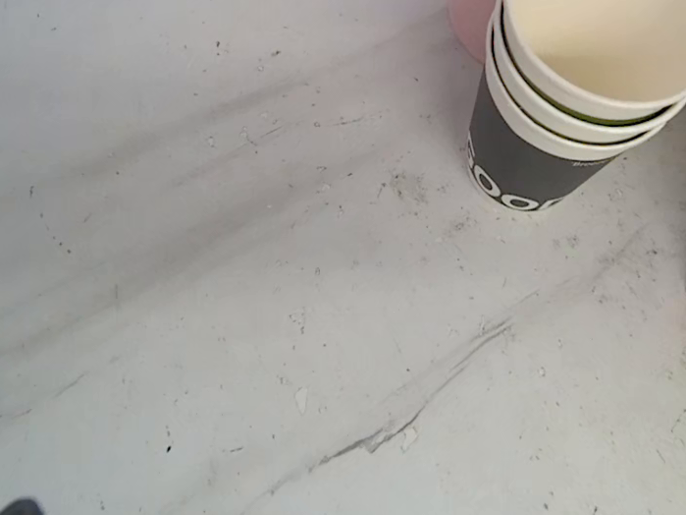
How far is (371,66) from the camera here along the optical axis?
398 millimetres

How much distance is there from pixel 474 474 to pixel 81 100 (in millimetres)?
286

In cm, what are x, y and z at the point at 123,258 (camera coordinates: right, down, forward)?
(-11.4, -0.2, 36.0)

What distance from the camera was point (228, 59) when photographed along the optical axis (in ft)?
1.30

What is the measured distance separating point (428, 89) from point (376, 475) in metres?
0.20

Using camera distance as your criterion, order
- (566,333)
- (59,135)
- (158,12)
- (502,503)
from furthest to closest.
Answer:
(158,12) > (59,135) > (566,333) > (502,503)

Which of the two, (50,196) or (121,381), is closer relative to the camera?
(121,381)

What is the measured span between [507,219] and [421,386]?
0.329ft

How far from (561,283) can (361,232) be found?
0.373 feet

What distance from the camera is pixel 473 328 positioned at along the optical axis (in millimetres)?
355

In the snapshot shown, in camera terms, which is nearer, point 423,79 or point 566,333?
point 566,333

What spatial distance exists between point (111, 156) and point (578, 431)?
0.28 metres

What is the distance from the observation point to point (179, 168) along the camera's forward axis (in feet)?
1.23

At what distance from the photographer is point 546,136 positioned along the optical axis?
0.27 metres

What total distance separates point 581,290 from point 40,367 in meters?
0.28

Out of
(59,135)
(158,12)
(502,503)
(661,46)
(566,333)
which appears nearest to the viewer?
(661,46)

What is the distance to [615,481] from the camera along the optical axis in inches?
13.23

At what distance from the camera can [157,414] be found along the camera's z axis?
0.34 m

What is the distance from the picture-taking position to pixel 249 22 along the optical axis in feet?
1.32

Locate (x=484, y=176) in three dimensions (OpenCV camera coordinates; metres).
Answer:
(0.077, -0.042, 0.352)

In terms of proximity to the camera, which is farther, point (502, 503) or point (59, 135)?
point (59, 135)

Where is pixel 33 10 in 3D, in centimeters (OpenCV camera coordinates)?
(-18.6, -14.1, 40.0)

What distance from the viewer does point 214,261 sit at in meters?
0.36
